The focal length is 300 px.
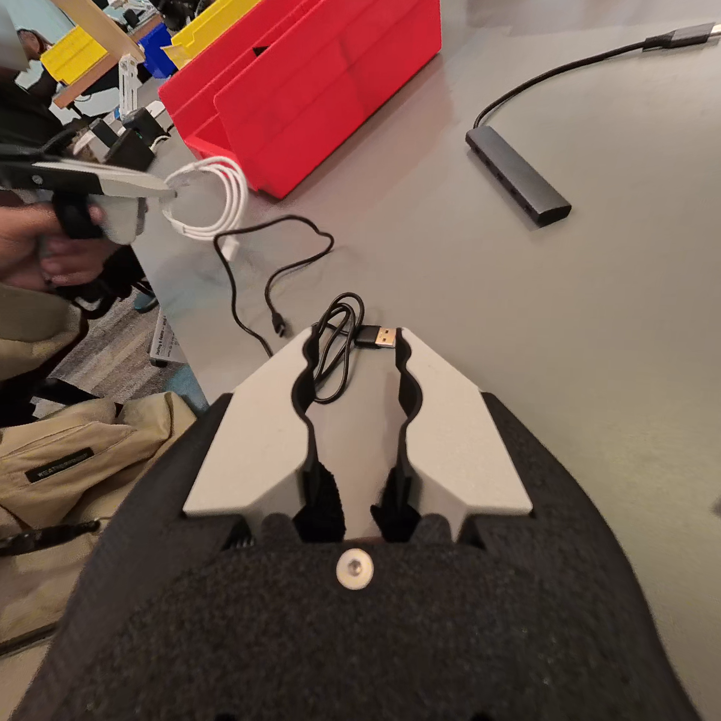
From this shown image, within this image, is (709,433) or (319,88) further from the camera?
(319,88)

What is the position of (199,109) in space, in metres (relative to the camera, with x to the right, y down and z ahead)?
(-0.211, -0.330, 0.397)

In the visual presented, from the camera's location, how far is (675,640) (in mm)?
100

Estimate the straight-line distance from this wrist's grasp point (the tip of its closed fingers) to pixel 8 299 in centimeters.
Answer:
33.3

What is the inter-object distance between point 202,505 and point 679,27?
0.43 meters

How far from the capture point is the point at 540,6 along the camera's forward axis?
320 millimetres

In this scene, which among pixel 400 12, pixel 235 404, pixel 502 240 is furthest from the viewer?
pixel 400 12

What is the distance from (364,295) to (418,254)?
0.165 feet

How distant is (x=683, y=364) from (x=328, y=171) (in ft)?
1.11

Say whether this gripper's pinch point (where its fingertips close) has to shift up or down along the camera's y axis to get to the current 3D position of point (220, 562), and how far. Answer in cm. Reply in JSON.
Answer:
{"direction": "down", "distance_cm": 4.9}

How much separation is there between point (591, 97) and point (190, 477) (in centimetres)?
35.2

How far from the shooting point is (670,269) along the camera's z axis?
153mm

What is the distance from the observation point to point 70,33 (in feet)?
4.12

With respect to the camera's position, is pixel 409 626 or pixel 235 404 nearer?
pixel 409 626

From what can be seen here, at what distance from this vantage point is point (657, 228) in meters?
0.17

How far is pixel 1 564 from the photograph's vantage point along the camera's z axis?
0.659ft

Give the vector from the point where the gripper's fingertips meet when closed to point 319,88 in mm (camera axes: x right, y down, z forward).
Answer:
(-39, -250, 143)

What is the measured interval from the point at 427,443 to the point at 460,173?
0.831 ft

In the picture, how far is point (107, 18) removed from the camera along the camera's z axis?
28.24 inches

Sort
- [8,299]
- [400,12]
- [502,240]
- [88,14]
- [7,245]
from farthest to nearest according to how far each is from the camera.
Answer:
[88,14] > [400,12] > [8,299] > [7,245] > [502,240]

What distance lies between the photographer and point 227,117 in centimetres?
26.2

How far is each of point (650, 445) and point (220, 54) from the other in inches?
22.76

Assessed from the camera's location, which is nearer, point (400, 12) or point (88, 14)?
point (400, 12)

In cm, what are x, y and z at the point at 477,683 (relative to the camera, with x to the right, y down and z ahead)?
(1.5, 4.1, 3.9)

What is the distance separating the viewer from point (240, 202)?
0.26 meters

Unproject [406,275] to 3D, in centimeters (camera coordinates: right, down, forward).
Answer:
(3.3, -6.2, 22.0)

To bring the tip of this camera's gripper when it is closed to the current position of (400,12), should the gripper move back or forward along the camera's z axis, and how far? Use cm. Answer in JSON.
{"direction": "forward", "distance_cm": 15.1}
